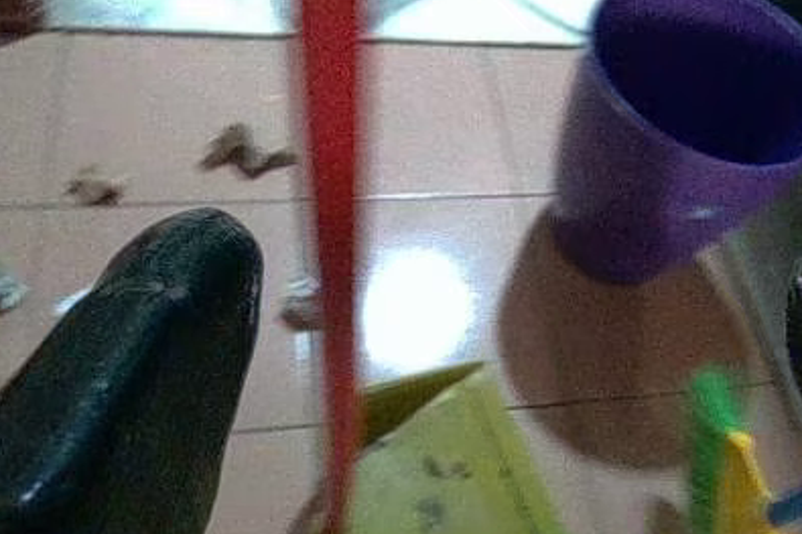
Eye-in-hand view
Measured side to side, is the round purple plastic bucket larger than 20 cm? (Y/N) Y
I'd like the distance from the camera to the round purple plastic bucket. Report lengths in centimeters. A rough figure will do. 82 cm
